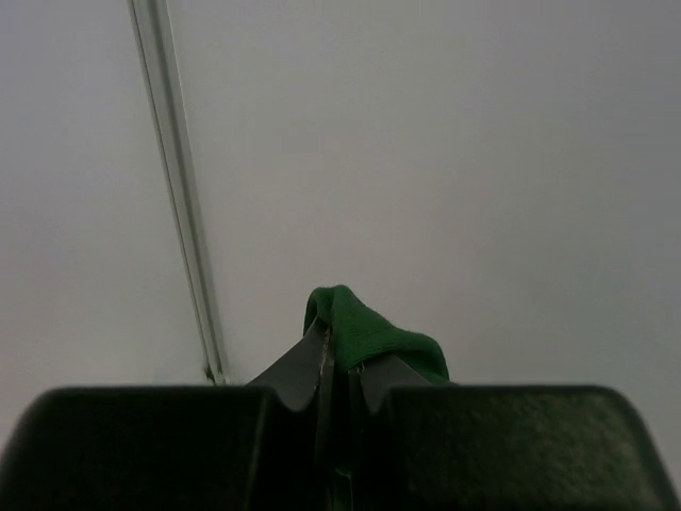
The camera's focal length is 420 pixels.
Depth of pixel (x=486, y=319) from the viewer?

About 33.9 centimetres.

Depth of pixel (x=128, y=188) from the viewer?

About 52.4 centimetres.

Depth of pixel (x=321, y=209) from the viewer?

About 40.3 centimetres.

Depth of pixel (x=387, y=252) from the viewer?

About 37.0 centimetres.

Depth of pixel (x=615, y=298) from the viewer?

About 26.8 centimetres.

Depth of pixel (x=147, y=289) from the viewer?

About 62.6 centimetres.

